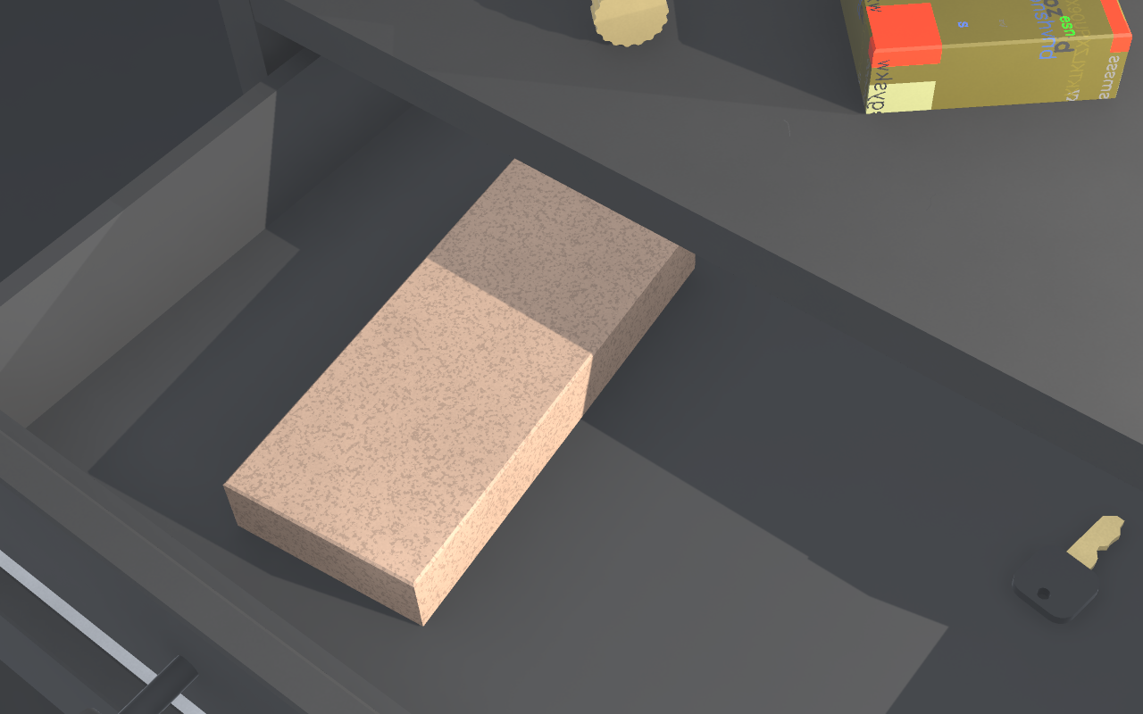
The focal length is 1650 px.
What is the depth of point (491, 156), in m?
0.621
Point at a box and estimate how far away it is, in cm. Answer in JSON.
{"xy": [457, 392], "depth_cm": 52.0}
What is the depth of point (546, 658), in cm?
48.6
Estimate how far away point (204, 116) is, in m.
1.191
